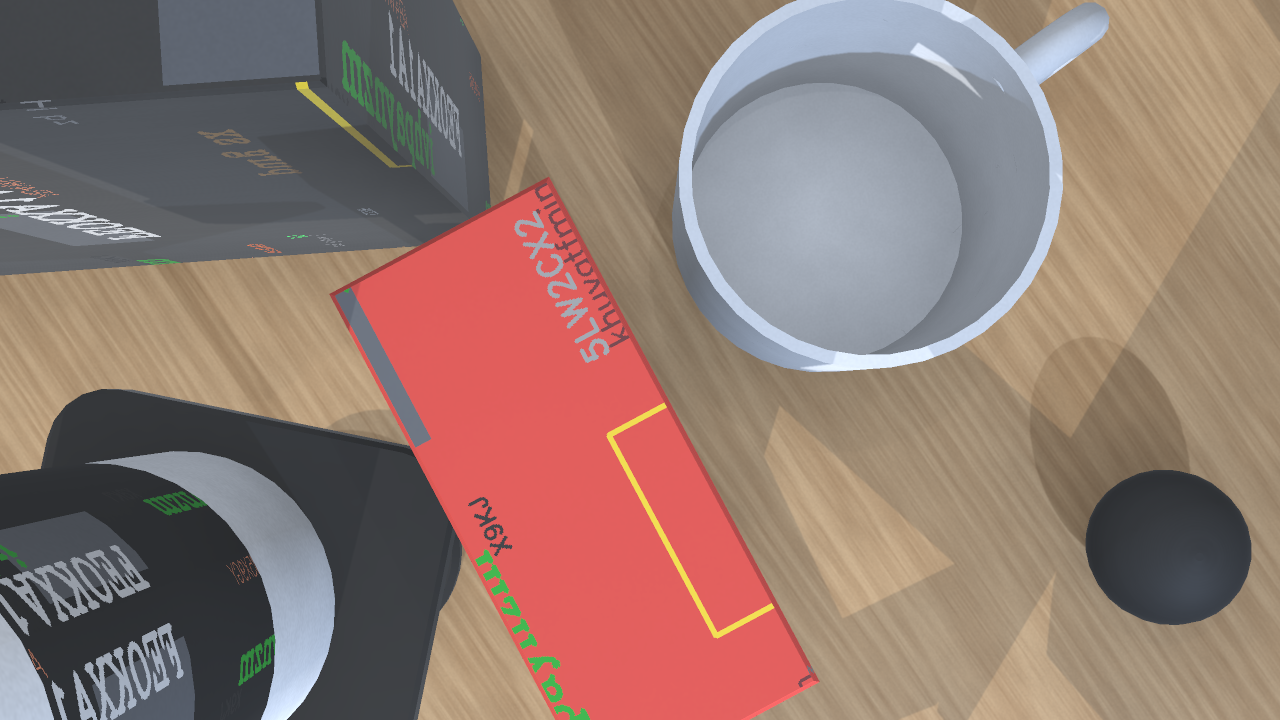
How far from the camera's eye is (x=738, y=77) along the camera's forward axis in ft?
1.072

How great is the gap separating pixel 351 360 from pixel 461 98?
0.306 ft

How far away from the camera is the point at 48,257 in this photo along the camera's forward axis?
351mm

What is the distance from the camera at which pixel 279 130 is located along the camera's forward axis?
212mm

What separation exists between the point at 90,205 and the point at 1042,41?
0.219 m

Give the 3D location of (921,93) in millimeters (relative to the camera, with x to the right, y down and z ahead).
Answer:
(78, -74, 358)

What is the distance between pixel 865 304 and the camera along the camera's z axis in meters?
0.380

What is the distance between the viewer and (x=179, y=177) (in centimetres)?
24.8

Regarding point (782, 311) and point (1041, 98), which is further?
point (782, 311)

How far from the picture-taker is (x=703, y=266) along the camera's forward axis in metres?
0.297

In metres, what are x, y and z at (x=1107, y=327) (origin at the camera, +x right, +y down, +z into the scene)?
(0.139, -0.010, 0.383)

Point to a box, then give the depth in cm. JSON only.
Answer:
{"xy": [570, 473], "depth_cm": 19.9}

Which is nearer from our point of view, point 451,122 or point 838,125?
point 451,122

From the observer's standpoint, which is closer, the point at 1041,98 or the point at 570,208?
the point at 1041,98

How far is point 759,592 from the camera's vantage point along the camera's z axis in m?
0.199

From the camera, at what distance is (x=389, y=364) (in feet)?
0.656

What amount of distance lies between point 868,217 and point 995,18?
0.071 meters

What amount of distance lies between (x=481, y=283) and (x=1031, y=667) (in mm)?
251

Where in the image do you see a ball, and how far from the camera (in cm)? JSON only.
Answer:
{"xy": [1168, 547], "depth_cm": 34.0}
